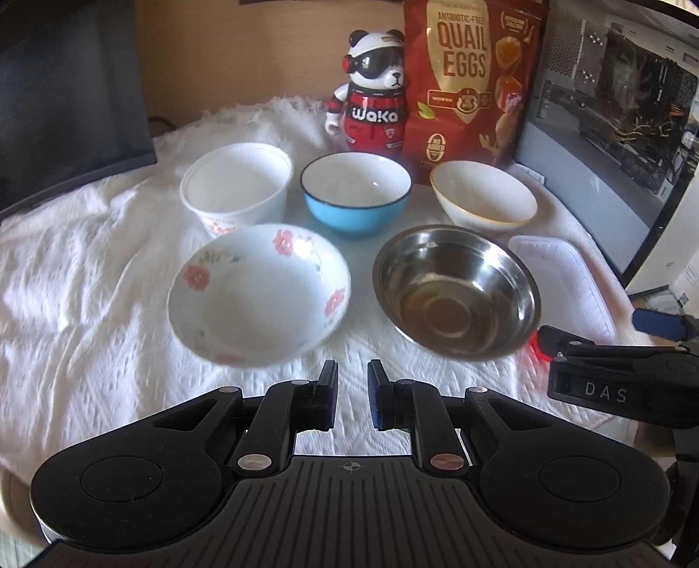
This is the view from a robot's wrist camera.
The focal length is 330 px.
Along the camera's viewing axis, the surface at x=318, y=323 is 318 millimeters out.
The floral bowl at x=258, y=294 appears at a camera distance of 350 millimeters.
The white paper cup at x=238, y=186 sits 422 millimeters from the camera.
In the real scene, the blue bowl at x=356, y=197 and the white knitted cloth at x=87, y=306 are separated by 387 millimeters, point to point.
